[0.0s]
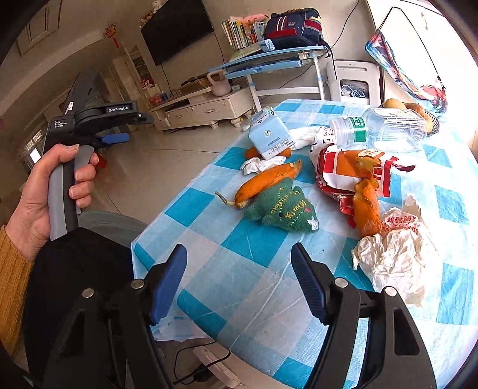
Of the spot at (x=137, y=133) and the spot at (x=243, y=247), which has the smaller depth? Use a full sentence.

Between the spot at (x=243, y=247) and the spot at (x=137, y=133), the nearer to the camera turns out to be the spot at (x=243, y=247).

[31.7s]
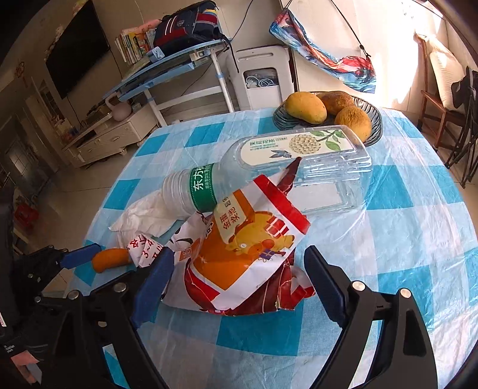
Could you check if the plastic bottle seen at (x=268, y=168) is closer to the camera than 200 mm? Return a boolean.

true

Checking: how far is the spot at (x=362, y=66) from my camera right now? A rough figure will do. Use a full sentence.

The depth at the spot at (x=362, y=66) is 612 mm.

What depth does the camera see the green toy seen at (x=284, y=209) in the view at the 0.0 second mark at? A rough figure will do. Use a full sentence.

The green toy seen at (x=284, y=209) in the view at the 0.0 second mark lies at roughly 159 mm from the camera.

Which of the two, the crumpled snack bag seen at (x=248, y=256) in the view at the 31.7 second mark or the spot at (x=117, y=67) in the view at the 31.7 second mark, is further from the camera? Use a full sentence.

Comparing the crumpled snack bag seen at (x=248, y=256) in the view at the 31.7 second mark with the spot at (x=117, y=67) in the view at the 31.7 second mark, the object at greater depth is the spot at (x=117, y=67) in the view at the 31.7 second mark.

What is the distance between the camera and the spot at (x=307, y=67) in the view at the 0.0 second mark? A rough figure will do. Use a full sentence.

The depth at the spot at (x=307, y=67) in the view at the 0.0 second mark is 1074 mm.

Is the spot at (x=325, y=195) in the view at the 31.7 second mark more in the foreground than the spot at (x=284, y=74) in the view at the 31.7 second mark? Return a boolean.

true

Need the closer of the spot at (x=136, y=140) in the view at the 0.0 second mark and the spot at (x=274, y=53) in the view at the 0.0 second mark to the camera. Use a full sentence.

Between the spot at (x=136, y=140) in the view at the 0.0 second mark and the spot at (x=274, y=53) in the view at the 0.0 second mark, the one that comes first in depth is the spot at (x=274, y=53) in the view at the 0.0 second mark.

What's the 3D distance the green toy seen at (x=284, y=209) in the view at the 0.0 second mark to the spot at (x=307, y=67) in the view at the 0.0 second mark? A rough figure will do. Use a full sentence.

The 3D distance between the green toy seen at (x=284, y=209) in the view at the 0.0 second mark and the spot at (x=307, y=67) in the view at the 0.0 second mark comes to 1461 mm.

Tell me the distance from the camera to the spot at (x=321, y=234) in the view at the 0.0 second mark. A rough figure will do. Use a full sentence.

The estimated depth of the spot at (x=321, y=234) in the view at the 0.0 second mark from the camera is 155 mm.

